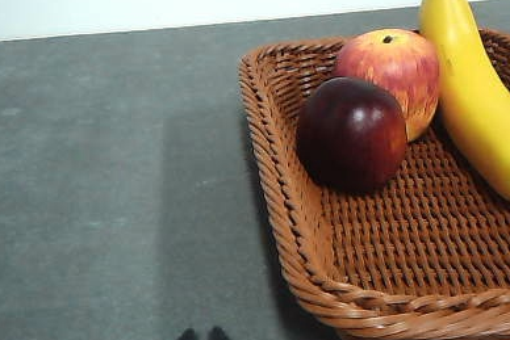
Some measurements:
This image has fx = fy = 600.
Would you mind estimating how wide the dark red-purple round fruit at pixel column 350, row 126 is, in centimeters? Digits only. 6.1
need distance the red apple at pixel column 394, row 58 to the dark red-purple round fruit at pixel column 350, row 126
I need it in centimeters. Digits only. 7.0
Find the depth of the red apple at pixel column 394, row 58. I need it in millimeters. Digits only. 365
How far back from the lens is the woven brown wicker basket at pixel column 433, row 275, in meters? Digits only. 0.295
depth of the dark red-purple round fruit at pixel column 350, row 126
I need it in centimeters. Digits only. 32.8
